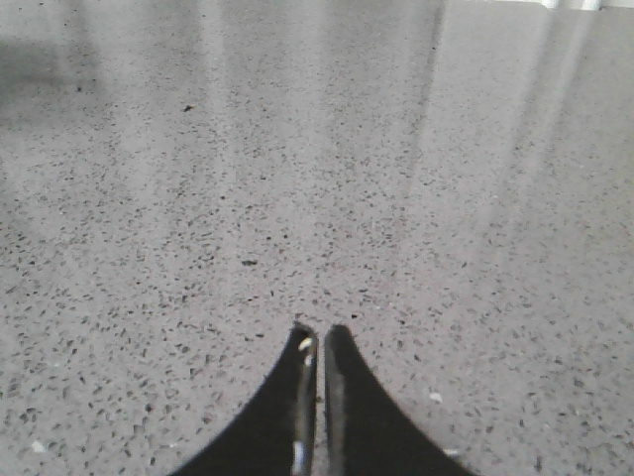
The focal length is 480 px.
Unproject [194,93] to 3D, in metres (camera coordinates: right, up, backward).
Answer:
(-0.087, 0.092, -0.335)

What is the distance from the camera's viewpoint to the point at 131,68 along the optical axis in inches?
14.34

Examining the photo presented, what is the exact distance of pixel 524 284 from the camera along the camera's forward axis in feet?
0.65

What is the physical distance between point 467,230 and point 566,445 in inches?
4.05

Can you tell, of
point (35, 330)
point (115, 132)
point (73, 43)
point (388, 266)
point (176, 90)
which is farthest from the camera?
point (73, 43)

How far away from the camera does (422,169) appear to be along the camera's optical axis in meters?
0.27

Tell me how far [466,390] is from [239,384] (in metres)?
0.07

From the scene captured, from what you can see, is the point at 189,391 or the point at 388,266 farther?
the point at 388,266

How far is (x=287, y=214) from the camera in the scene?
228 millimetres

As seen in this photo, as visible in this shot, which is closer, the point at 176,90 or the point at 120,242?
the point at 120,242

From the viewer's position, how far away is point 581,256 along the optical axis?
0.21 metres

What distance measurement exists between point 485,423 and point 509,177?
0.16m

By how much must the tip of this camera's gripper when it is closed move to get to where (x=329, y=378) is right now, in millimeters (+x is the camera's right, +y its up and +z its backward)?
(1, 5, 29)

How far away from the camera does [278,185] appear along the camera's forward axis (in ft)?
0.81

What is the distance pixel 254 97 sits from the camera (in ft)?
1.10

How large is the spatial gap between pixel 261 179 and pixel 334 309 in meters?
0.10

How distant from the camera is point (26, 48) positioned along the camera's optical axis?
388 mm

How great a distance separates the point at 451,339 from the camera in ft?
0.57

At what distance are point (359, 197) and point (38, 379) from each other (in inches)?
6.02

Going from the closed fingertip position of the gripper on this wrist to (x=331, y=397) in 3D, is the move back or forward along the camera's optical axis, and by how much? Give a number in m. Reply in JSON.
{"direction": "back", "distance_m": 0.035}

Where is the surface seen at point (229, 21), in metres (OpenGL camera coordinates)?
(-0.090, 0.202, -0.480)

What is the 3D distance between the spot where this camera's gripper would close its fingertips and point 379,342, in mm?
57

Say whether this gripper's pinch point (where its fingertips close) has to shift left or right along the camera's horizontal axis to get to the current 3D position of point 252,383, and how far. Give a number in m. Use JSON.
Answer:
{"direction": "left", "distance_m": 0.022}

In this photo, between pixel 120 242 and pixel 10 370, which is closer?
pixel 10 370

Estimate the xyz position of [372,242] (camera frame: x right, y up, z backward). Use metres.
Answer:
(0.023, -0.007, -0.214)

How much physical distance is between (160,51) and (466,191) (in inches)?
11.17

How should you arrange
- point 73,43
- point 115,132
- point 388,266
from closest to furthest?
point 388,266, point 115,132, point 73,43
